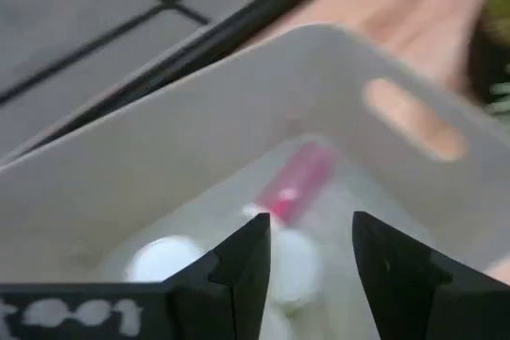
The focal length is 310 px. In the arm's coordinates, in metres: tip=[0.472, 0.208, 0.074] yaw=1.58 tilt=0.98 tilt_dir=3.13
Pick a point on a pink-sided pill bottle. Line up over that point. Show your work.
Pink-sided pill bottle: at (297, 179)
Spot straight below the gripper: (305, 271)
Offset right in the image ≈ -0.001 m
Offset up in the image ≈ 0.063 m
Image right, in the arm's axes = (cos(yaw), sin(yaw)) = (cos(1.58), sin(1.58)) = (-0.009, 1.000)
Image up, in the arm's axes = (-sin(yaw), cos(yaw)) = (-1.000, -0.009)
Move = offset right × image right + offset up × image up = -0.001 × (-0.009, 1.000) + 0.063 × (-1.000, -0.009) = (-0.063, -0.002) m
New position = tip + move = (0.472, 0.208) + (-0.063, -0.002) = (0.409, 0.206) m
Length of the move = √((-0.063)² + (-0.002)²) = 0.063 m
Lined up before moving (within 0.02 m)? 0.063 ≥ 0.02, so no
